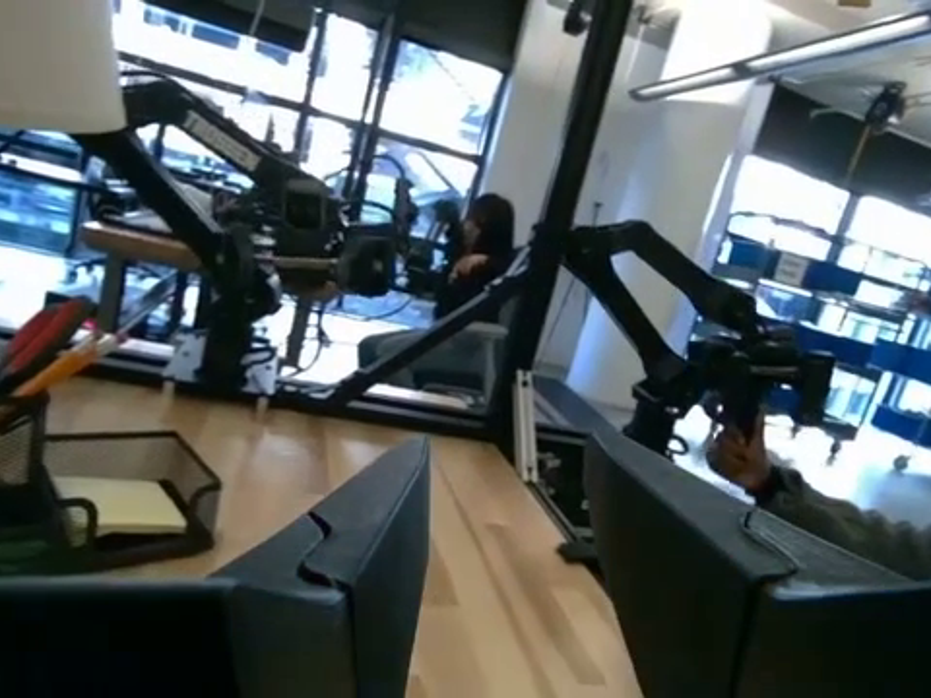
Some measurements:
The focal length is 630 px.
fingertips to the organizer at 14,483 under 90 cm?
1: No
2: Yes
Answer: 2
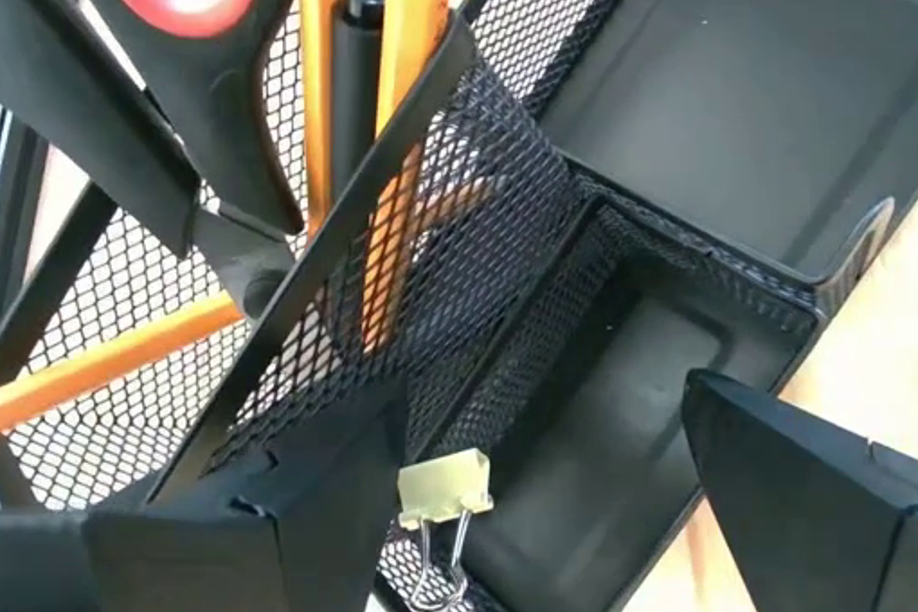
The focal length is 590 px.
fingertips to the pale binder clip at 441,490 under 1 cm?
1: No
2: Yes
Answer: 1
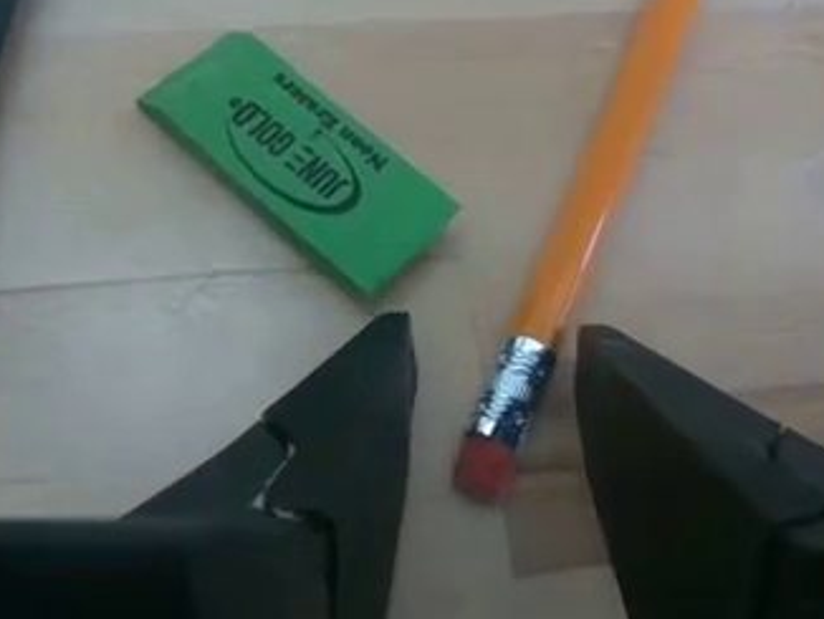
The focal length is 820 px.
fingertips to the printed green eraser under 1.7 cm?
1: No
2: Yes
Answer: 1
